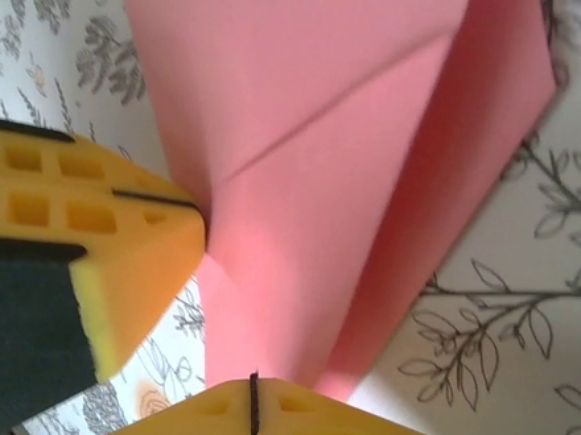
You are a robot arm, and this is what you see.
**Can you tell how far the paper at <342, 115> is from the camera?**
roughly 8.6cm

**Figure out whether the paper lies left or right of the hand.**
right

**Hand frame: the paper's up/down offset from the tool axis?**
up 4.9cm

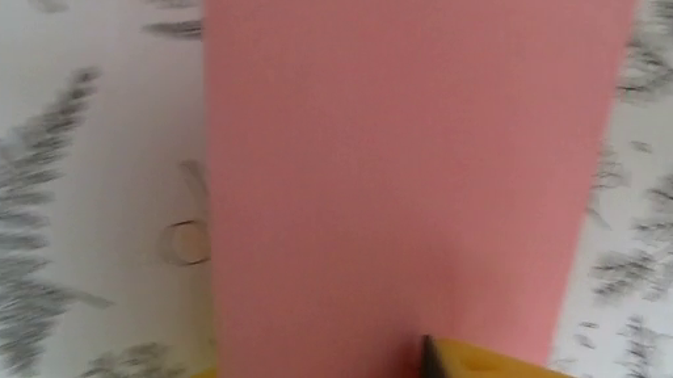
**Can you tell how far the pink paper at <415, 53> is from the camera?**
roughly 8.7cm

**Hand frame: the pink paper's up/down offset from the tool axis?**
up 5.2cm

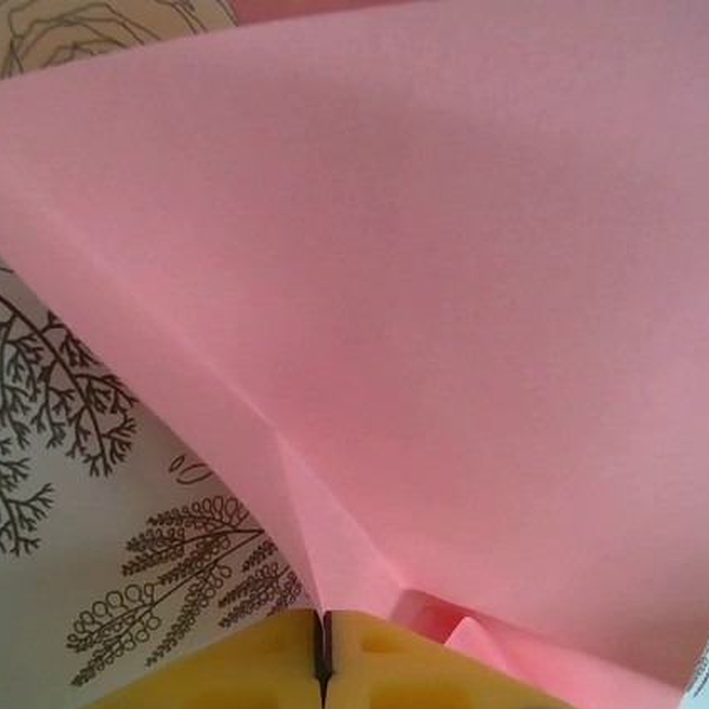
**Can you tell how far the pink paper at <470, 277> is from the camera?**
roughly 8.4cm

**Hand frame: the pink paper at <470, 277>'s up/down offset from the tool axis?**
up 5.0cm

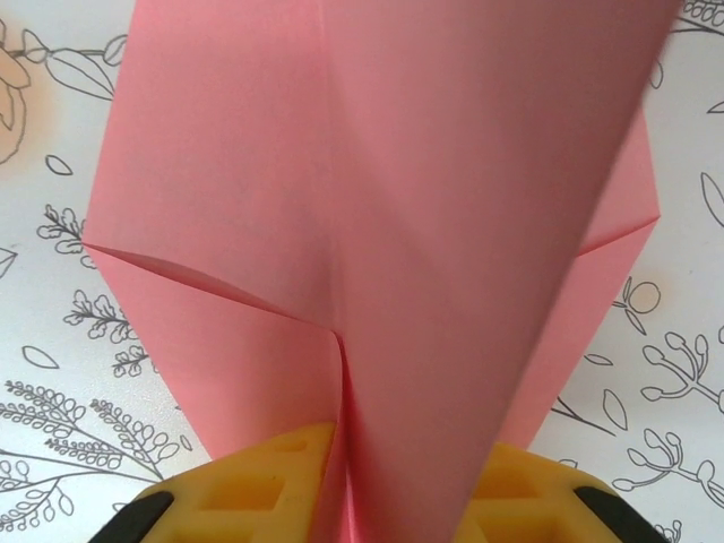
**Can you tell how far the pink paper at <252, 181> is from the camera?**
roughly 8.0cm

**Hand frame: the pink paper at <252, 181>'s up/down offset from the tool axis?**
up 5.2cm

